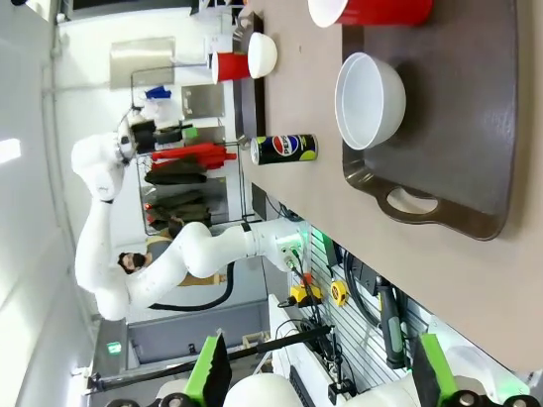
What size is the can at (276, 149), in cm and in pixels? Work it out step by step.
Real span: about 12.1 cm
Opposite edges: (250, 151), (317, 146)
Span in pixels = sqrt((317 - 250)^2 + (151 - 146)^2) = 67 px
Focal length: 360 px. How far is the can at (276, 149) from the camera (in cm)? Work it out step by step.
Depth = focal length * real span / span in pixels = 360 * 12.1 / 67 = 65.0 cm
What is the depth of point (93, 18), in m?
3.16
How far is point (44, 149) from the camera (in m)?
3.12
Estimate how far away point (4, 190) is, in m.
2.26
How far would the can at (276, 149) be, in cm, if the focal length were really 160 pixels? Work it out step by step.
Depth = focal length * real span / span in pixels = 160 * 12.1 / 67 = 28.9 cm
